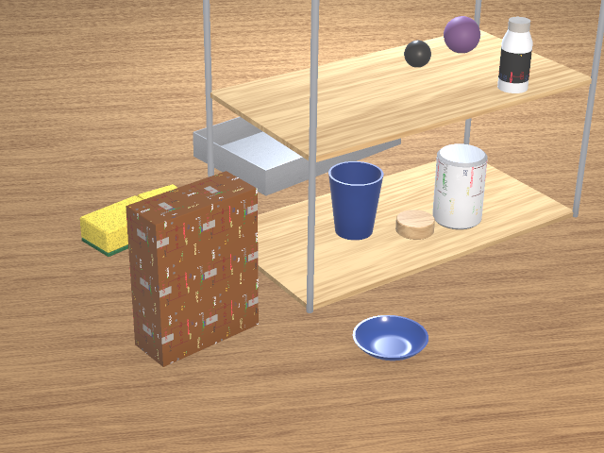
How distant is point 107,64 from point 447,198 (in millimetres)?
908

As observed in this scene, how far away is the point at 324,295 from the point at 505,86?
1.284 feet

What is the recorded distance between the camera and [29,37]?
2.500 meters

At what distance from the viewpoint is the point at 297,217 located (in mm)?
1798

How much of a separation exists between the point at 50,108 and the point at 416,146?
0.674m

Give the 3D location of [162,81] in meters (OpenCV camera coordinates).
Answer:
(-0.268, -0.279, 2.291)

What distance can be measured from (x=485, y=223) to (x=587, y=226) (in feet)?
0.512

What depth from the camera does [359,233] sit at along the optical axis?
1.733 meters

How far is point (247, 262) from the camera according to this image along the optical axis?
1.496 meters

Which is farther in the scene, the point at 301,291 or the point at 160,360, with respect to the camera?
the point at 301,291

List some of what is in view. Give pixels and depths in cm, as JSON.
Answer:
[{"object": "bottle", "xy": [515, 57], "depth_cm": 164.1}, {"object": "box", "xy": [193, 266], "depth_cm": 143.7}]

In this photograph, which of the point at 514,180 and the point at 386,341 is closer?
the point at 386,341

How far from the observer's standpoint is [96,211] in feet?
5.700

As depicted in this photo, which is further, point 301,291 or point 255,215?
point 301,291

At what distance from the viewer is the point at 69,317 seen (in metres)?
1.564

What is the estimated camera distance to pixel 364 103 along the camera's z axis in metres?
1.629

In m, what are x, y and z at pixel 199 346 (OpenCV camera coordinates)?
(-0.129, 0.151, 1.496)

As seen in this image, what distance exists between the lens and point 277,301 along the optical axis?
160.4cm
